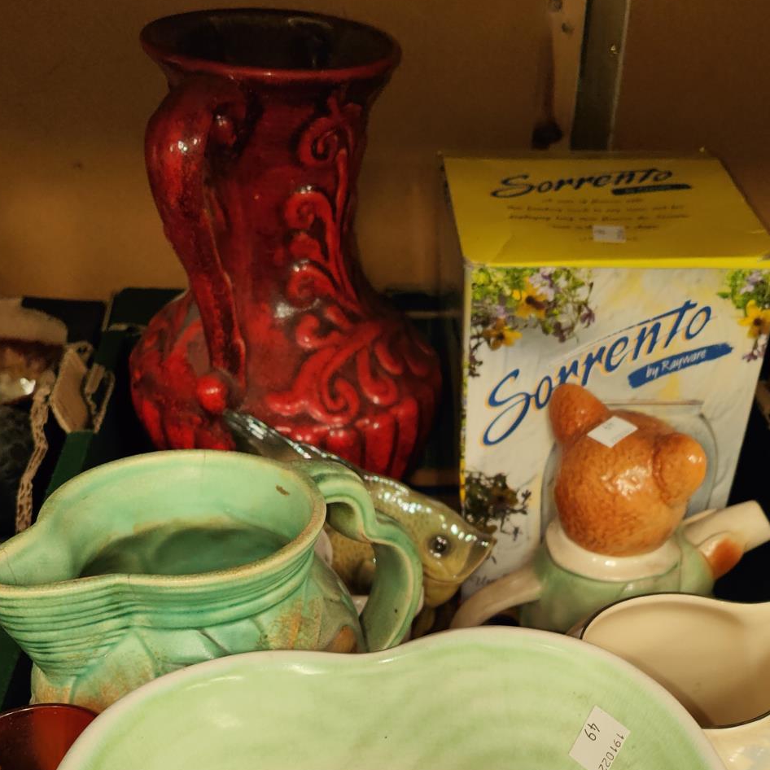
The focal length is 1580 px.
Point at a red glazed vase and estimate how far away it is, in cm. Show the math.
Position in the image: (273, 243)
Endpoints: (241, 9), (303, 441)
Size in pixels = sqrt((303 - 241)^2 + (441 - 9)^2) = 436 px
Physical size: about 22.5 cm
Depth = focal length * physical size / size in pixels = 1580 * 22.5 / 436 = 81.5 cm
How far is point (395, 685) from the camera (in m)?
0.656
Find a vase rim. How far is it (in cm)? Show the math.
Position in the image: (192, 24)
Endpoints: (141, 38), (400, 55)
Size in pixels = sqrt((400 - 141)^2 + (55 - 38)^2) = 260 px
Physical size: about 12.6 cm
Depth = focal length * physical size / size in pixels = 1580 * 12.6 / 260 = 76.6 cm
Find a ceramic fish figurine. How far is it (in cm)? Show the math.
Position in the image: (402, 505)
Endpoints: (224, 415), (468, 576)
Size in pixels = sqrt((468 - 224)^2 + (576 - 415)^2) = 292 px
Physical size: about 14.7 cm
Depth = focal length * physical size / size in pixels = 1580 * 14.7 / 292 = 79.5 cm
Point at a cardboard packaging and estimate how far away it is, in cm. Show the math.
Position in the image: (601, 317)
Endpoints: (466, 588), (693, 156)
Size in pixels = sqrt((693 - 466)^2 + (588 - 156)^2) = 488 px
Physical size: about 26.0 cm
Depth = focal length * physical size / size in pixels = 1580 * 26.0 / 488 = 84.2 cm
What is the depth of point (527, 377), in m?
0.836
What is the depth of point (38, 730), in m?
0.691
